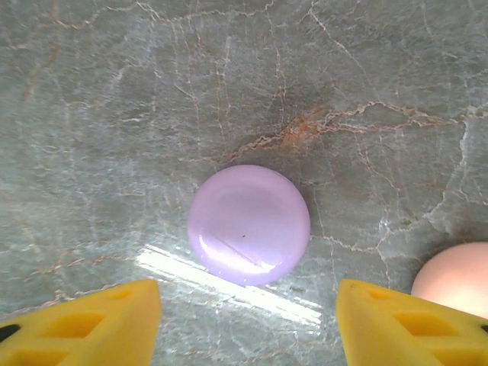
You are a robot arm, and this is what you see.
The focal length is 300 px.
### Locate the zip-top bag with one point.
not in this picture

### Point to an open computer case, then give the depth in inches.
no open computer case visible

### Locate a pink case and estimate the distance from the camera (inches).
x=456, y=280, 4.2 inches

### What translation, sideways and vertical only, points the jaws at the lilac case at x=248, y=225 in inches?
0.0 inches right, 0.3 inches up

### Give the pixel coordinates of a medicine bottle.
not in view

